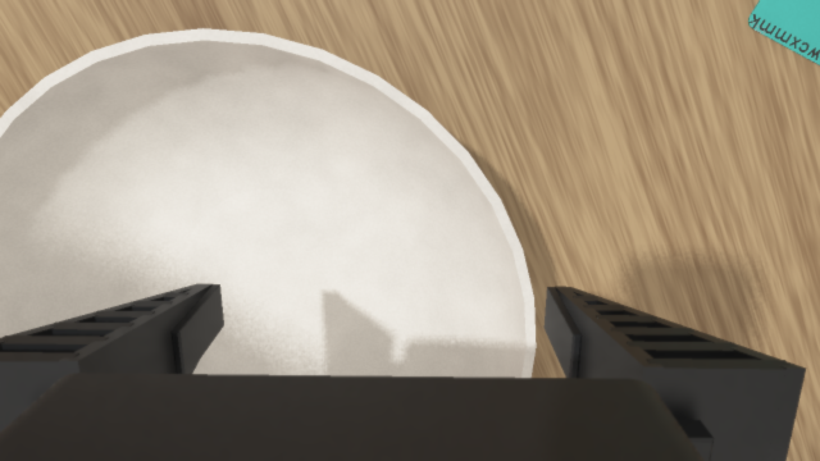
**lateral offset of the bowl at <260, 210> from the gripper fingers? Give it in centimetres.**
5.1 cm left, approximately.

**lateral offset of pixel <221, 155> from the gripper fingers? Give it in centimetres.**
6.3 cm left, approximately.

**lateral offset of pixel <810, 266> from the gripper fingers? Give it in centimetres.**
15.8 cm right, approximately.

